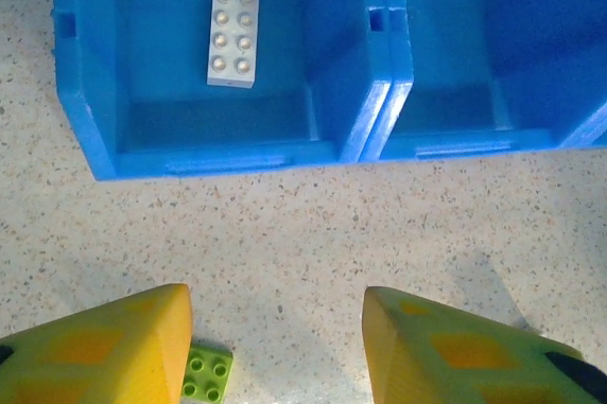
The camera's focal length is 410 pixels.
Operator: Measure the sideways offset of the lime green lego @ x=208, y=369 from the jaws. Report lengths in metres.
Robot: left: 0.044
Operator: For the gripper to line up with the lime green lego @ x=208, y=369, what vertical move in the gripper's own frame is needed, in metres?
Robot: down: 0.176
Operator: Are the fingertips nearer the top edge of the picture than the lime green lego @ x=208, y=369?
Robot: yes
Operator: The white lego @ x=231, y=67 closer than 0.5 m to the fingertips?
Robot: yes
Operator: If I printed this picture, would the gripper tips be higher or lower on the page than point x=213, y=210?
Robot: lower
